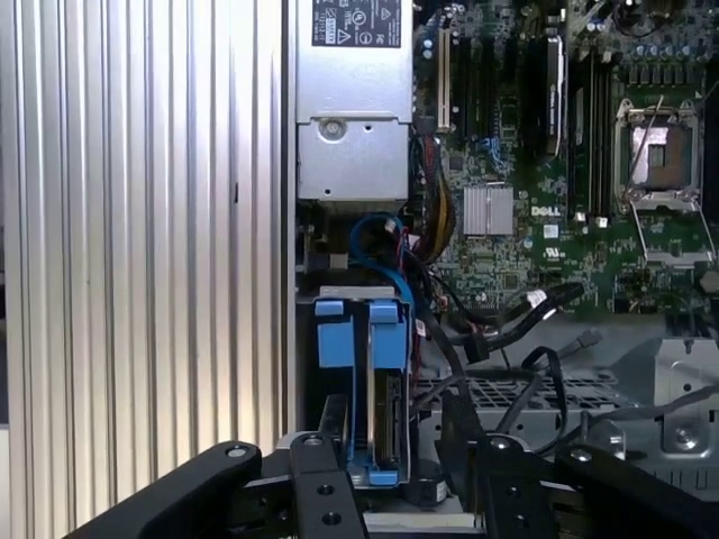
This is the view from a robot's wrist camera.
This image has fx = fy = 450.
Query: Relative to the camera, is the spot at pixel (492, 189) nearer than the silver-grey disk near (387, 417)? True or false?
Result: false
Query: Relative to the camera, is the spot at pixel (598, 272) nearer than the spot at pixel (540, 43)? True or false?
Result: false
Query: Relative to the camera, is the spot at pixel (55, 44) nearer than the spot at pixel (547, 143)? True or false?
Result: false
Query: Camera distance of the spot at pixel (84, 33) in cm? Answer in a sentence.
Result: The spot at pixel (84, 33) has a depth from the camera of 41.1 centimetres.
